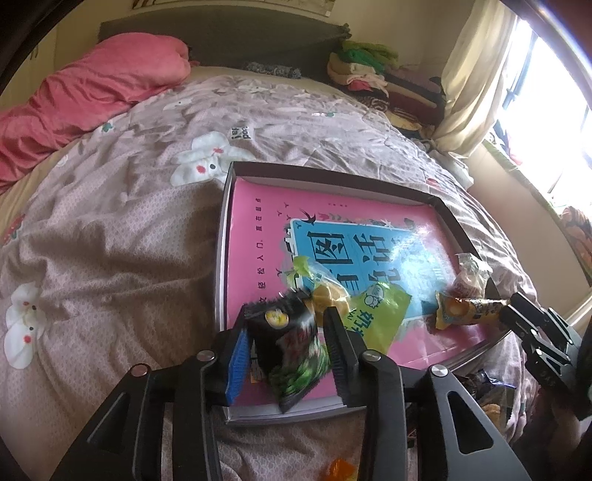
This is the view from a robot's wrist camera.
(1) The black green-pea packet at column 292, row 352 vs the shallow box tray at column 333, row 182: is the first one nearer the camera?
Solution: Yes.
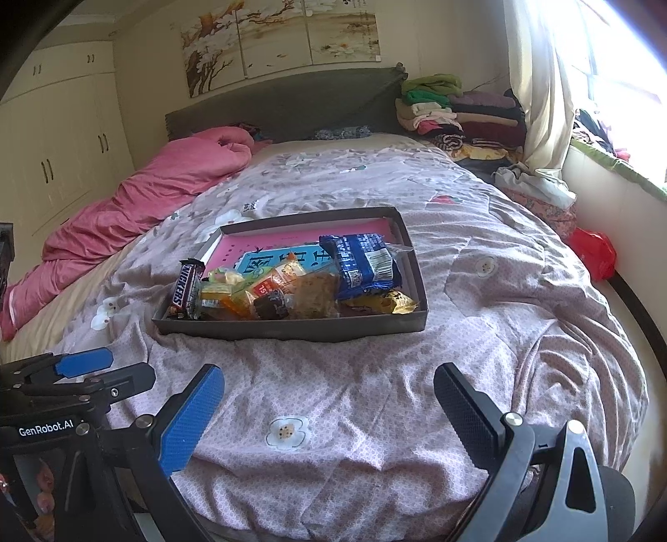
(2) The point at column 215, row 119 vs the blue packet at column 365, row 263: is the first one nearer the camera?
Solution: No.
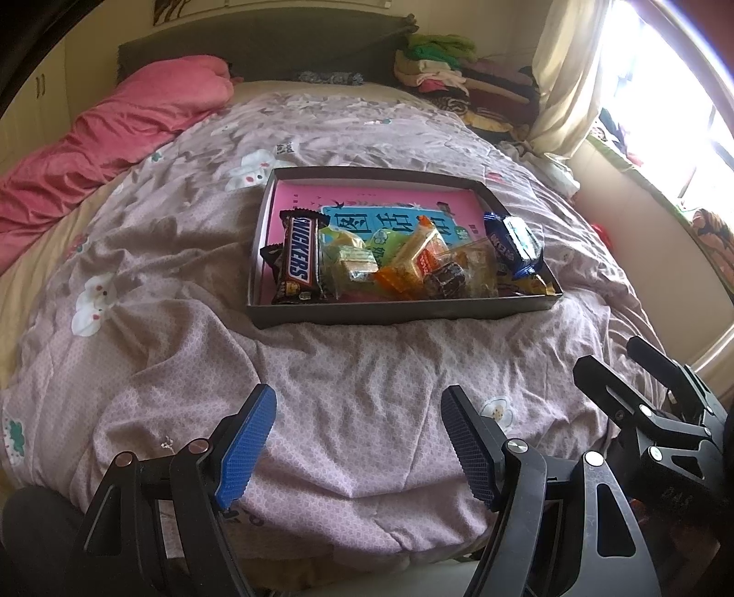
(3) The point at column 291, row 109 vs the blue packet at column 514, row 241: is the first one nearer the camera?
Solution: No.
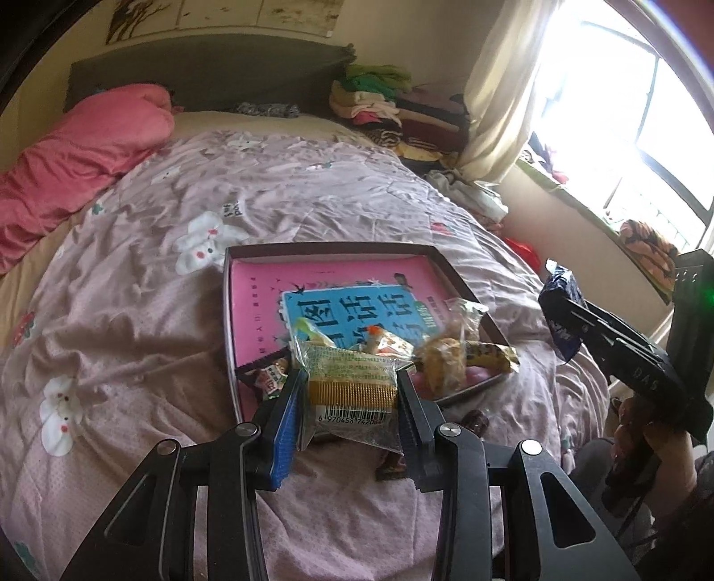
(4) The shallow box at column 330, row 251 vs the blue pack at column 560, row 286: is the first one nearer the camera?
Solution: No.
